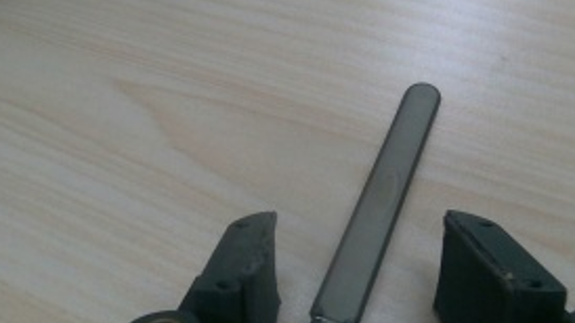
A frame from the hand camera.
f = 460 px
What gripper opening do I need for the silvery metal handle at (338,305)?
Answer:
1.1 centimetres
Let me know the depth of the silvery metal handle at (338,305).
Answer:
10.6 centimetres
